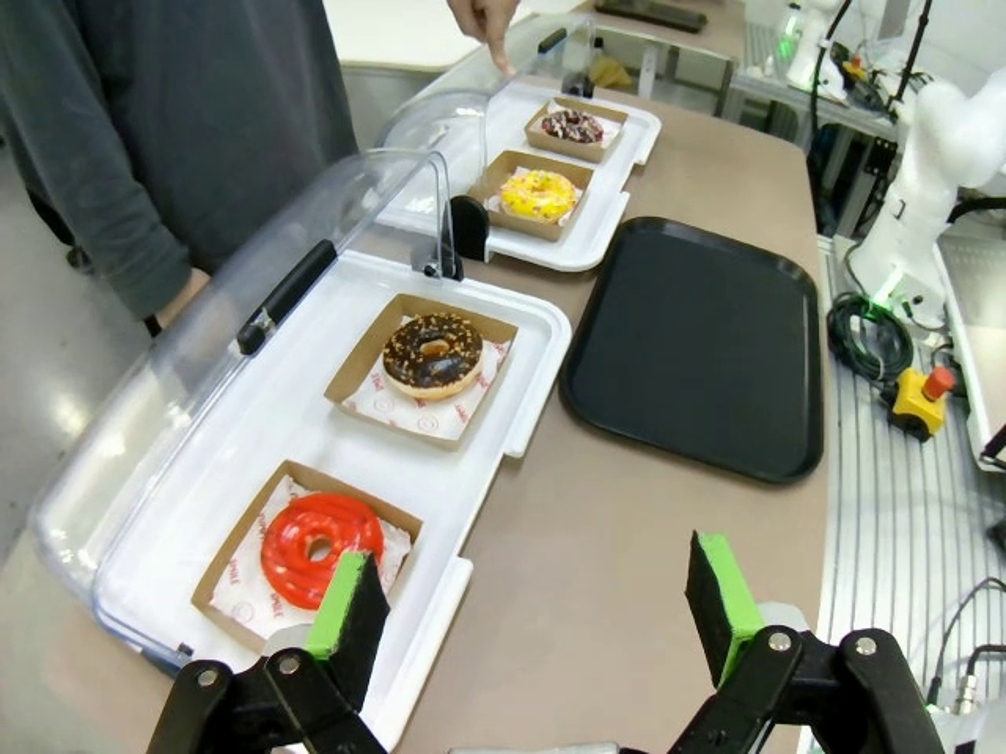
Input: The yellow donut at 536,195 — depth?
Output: About 0.672 m.
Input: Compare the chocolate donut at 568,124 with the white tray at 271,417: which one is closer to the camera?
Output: The white tray.
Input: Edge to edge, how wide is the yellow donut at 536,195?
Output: About 0.092 m.
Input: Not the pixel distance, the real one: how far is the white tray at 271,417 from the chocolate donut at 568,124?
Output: About 0.600 m.
